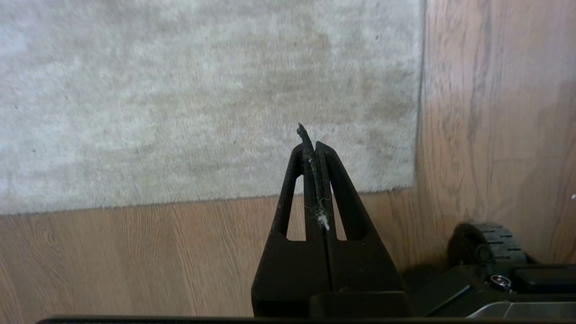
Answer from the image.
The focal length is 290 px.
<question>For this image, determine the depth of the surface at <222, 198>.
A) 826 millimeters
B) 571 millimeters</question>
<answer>B)</answer>
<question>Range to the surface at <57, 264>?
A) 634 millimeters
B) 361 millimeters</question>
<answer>A)</answer>
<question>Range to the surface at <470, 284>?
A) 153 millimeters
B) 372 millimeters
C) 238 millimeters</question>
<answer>B)</answer>
